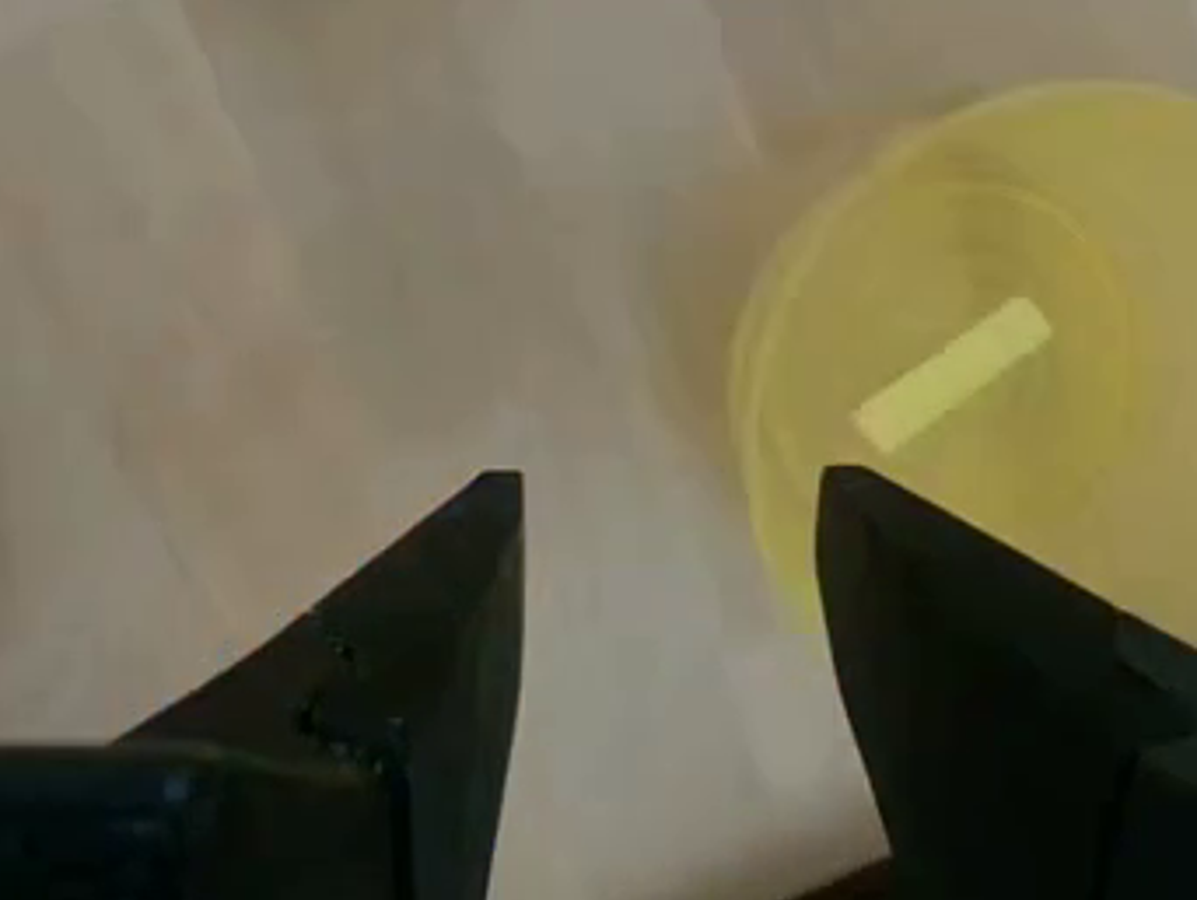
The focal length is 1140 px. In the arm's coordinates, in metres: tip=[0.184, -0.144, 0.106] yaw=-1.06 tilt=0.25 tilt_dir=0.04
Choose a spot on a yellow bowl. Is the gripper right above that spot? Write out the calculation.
Yellow bowl: at (1062, 365)
Going straight down, the gripper lands at: (547, 339)
Error right in the image ≈ 0.106 m
Error up in the image ≈ -0.008 m
Image right, in the arm's axes = (cos(yaw), sin(yaw)) = (cos(-1.06), sin(-1.06)) = (0.489, -0.872)
Image up, in the arm's axes = (-sin(yaw), cos(yaw)) = (0.872, 0.489)
Move = error right × image right + error up × image up = 0.106 × (0.489, -0.872) + (-0.008) × (0.872, 0.489) = (0.045, -0.096) m
Goal = tip + move = (0.184, -0.144) + (0.045, -0.096) = (0.229, -0.240) m
Length of the move = √(0.045² + (-0.096)²) = 0.106 m
Lined up (within 0.02 m)? 0.106 ≥ 0.02, so no
